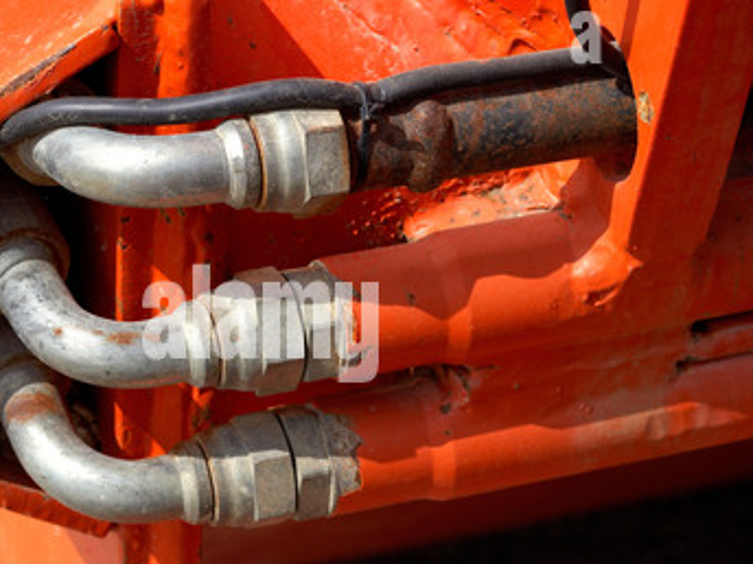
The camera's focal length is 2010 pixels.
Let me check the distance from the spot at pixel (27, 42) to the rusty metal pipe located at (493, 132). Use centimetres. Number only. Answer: 16
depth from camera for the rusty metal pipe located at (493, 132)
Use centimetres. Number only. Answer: 67
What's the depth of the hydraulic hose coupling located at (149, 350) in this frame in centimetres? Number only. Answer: 66
